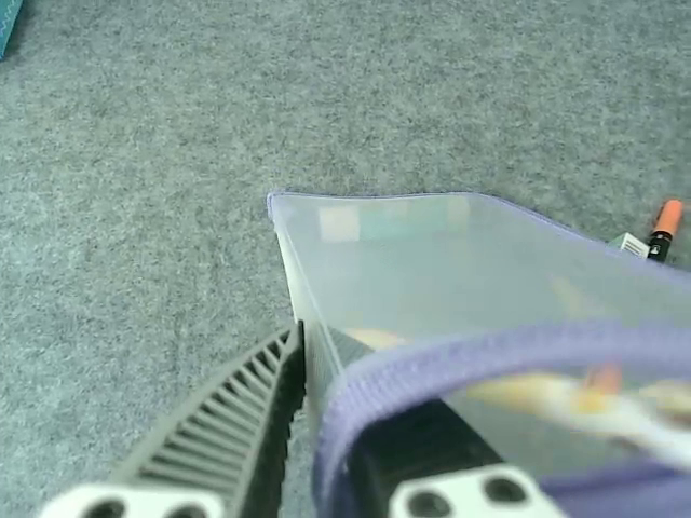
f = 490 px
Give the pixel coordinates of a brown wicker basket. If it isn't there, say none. none
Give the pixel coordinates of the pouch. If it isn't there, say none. (432, 260)
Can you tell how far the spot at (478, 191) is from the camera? Its depth is about 298 mm.
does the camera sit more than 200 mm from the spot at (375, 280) yep
